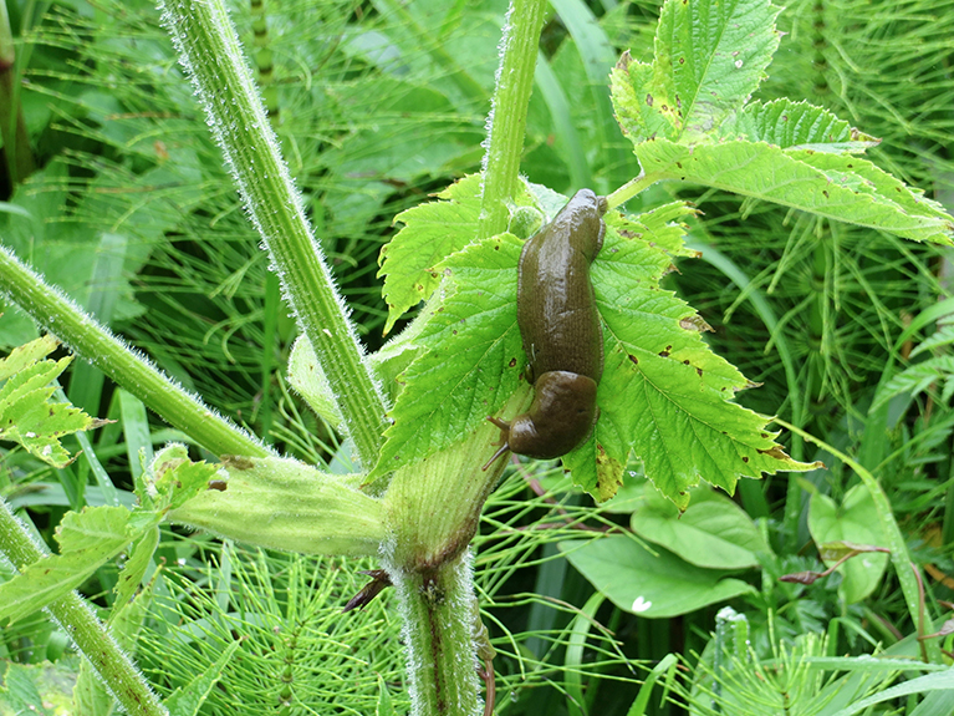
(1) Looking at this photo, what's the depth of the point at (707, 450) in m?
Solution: approximately 0.543 m
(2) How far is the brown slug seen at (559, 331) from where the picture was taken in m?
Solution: approximately 0.540 m
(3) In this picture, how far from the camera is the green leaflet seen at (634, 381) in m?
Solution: approximately 0.551 m
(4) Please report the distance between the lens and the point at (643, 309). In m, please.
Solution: approximately 0.536 m
